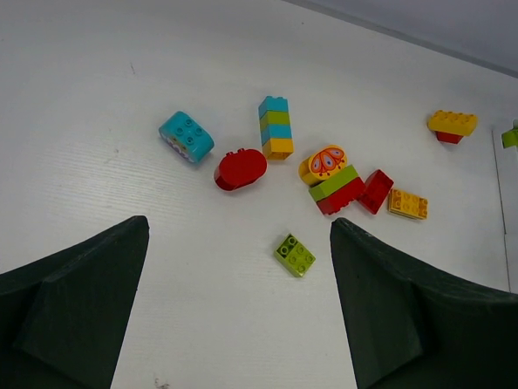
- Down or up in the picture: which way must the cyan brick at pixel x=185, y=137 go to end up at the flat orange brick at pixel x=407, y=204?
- down
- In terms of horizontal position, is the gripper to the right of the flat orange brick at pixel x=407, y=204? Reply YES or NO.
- NO
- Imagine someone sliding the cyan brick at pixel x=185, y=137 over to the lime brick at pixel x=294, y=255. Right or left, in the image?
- right
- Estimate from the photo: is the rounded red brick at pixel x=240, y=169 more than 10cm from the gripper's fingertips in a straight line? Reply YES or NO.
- YES
